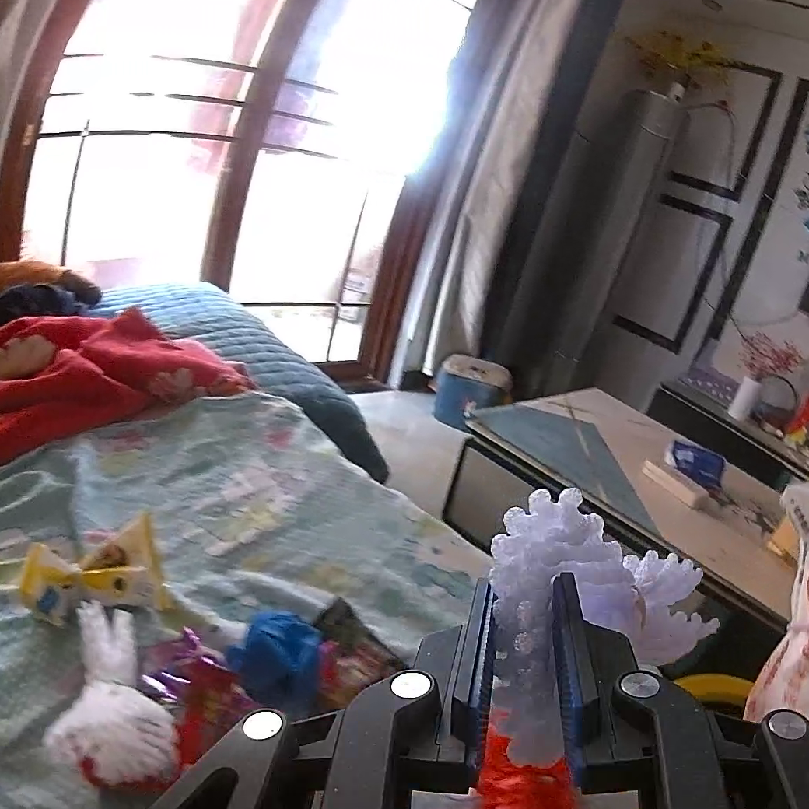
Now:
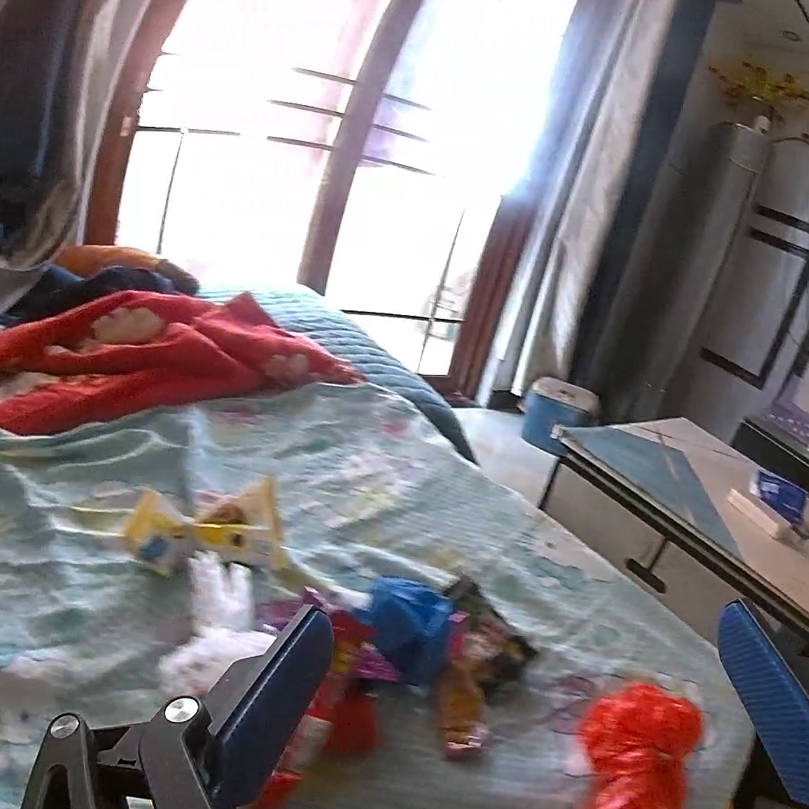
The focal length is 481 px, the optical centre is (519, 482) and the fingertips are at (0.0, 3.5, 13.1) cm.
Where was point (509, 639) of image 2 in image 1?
[385, 663]
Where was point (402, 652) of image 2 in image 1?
[273, 689]
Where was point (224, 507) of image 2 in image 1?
[107, 549]
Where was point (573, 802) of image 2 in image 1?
out of view
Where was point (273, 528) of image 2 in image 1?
[152, 568]
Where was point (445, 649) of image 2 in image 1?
[317, 681]
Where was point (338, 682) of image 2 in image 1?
[209, 731]
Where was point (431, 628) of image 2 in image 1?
[300, 663]
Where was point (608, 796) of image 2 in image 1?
out of view
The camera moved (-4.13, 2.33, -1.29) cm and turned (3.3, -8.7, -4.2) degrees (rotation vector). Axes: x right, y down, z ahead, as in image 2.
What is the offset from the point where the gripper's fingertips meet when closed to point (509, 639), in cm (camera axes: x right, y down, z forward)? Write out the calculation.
In image 1: (385, 663)
Lens distortion: too large to triangulate
Depth by eye: about 28.2 cm
Right of the camera: about -0.7 cm
Down from the camera: about 9.6 cm
Offset = (right, down, depth) - fingertips = (-0.7, 9.6, 28.2) - (0.0, 3.5, 13.1) = (-0.7, 6.1, 15.1) cm
If I closed now, would that point be between the fingertips? no
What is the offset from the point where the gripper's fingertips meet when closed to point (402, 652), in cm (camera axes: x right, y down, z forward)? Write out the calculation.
In image 1: (273, 689)
Lens distortion: too large to triangulate
Depth by eye: about 22.9 cm
Right of the camera: about -6.0 cm
Down from the camera: about 8.7 cm
Offset = (right, down, depth) - fingertips = (-6.0, 8.7, 22.9) - (0.0, 3.5, 13.1) = (-6.0, 5.2, 9.8) cm
If I closed now, would that point be between the fingertips? no
